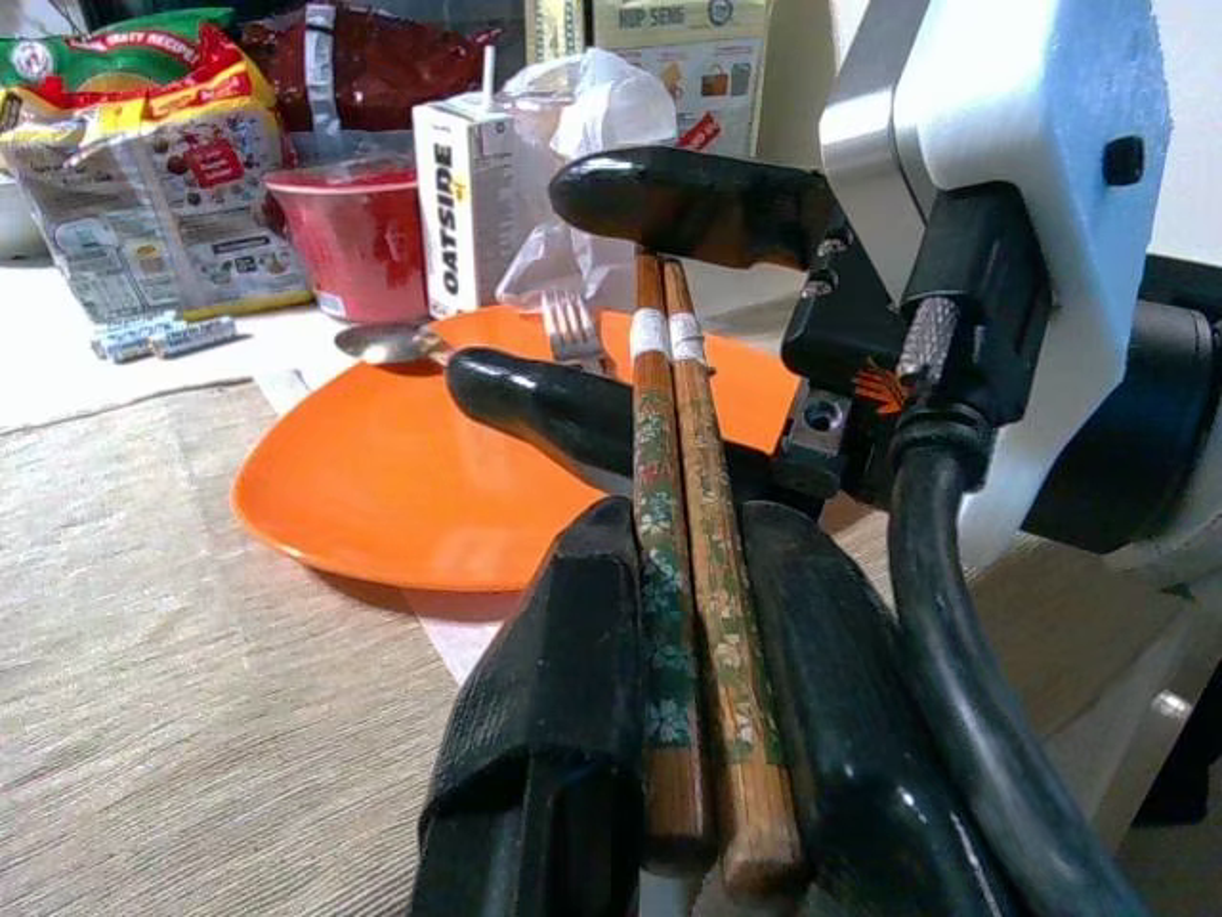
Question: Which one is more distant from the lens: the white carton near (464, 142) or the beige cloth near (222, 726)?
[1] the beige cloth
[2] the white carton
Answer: [2]

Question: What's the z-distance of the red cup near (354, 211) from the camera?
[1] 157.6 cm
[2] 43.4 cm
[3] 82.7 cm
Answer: [2]

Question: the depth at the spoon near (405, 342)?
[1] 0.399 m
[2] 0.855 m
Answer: [1]

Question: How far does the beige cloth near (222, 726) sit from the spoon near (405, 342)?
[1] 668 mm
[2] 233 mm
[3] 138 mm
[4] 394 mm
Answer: [2]

